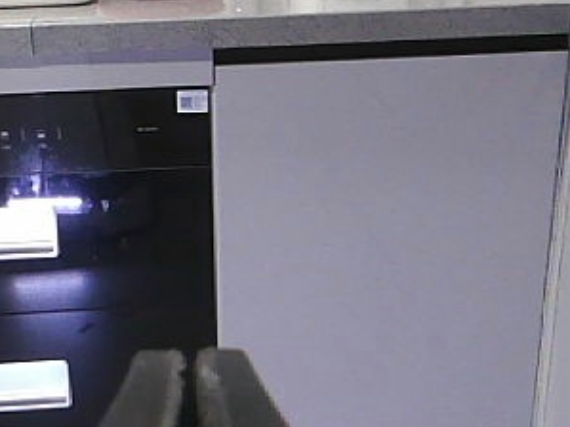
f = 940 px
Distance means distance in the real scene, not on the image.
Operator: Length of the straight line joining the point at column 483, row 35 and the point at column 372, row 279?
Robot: 36 centimeters
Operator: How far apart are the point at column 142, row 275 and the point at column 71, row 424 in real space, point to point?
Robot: 26 centimeters
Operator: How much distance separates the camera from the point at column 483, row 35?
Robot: 123 centimeters
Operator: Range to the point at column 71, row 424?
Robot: 138 centimeters
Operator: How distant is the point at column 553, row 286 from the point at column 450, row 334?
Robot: 16 centimeters
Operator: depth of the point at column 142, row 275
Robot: 131 centimeters
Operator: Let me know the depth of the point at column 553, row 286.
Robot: 137 centimeters
